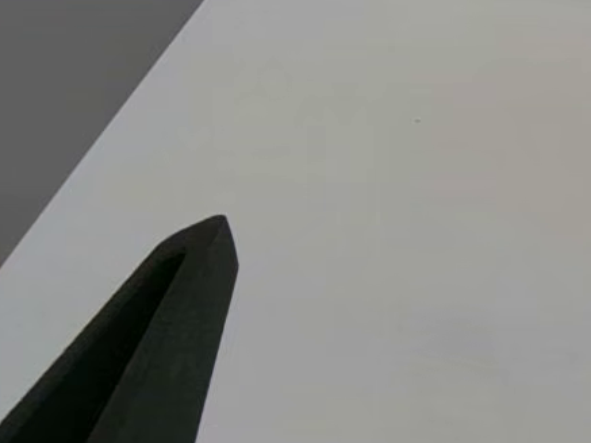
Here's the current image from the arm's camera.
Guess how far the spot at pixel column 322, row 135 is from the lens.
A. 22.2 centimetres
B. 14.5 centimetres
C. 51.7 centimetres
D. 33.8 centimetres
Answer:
C. 51.7 centimetres
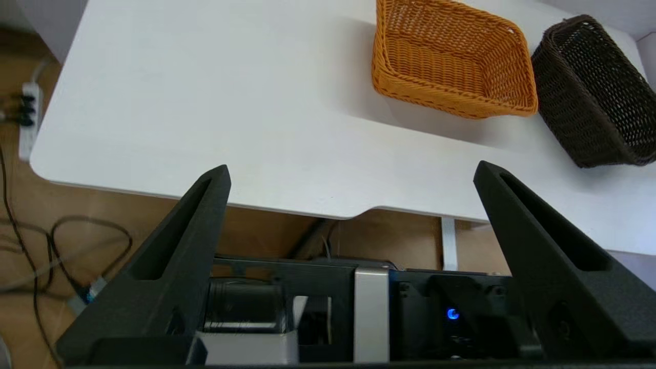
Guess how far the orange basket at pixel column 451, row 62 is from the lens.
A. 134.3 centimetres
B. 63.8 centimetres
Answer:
B. 63.8 centimetres
